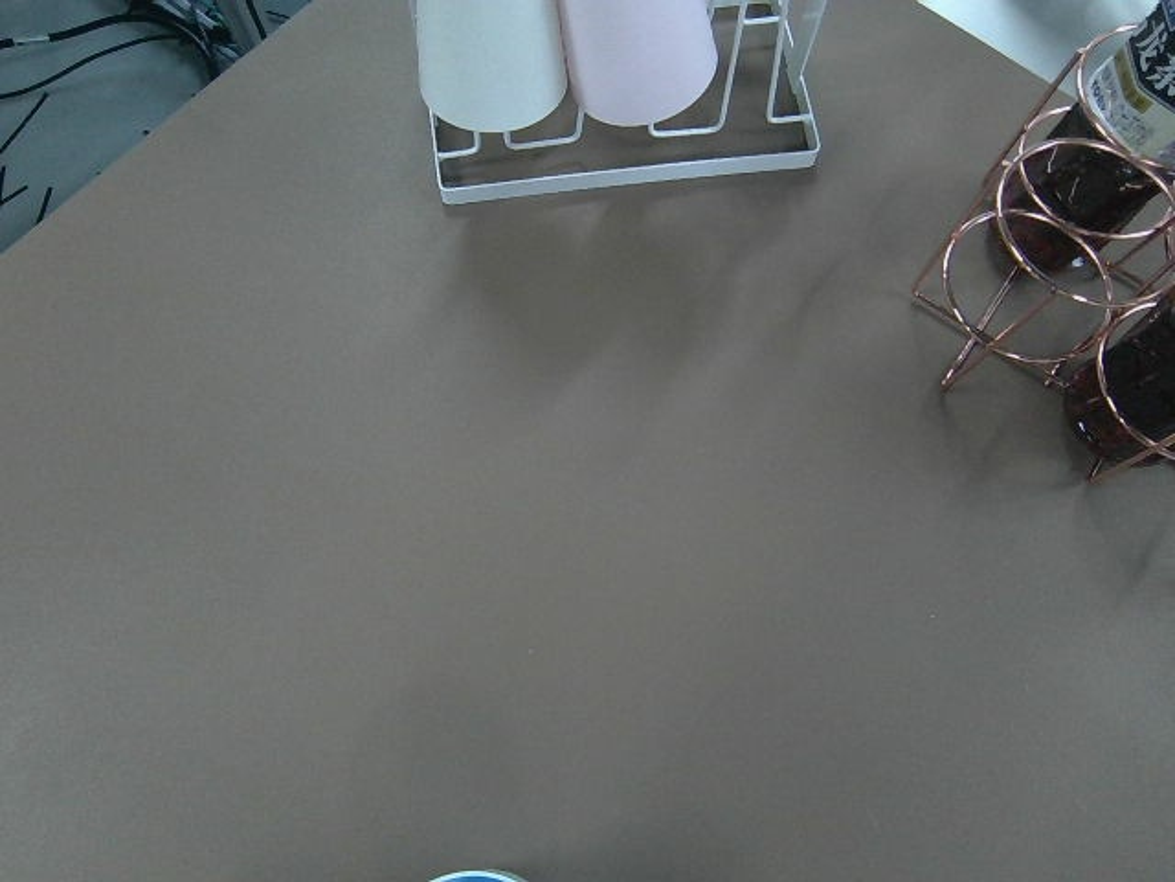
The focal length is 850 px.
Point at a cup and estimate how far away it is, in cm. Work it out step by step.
Position in the image: (491, 65)
Edge pixels: (419, 66), (564, 66)
Span in pixels = 564 − 419 = 145 px
True span ≈ 6.9 cm
Depth = focal length × true span / span in pixels = 850 × 6.9 / 145 = 40.4 cm
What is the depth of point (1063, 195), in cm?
43.3
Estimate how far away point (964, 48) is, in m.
0.544
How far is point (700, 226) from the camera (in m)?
0.497
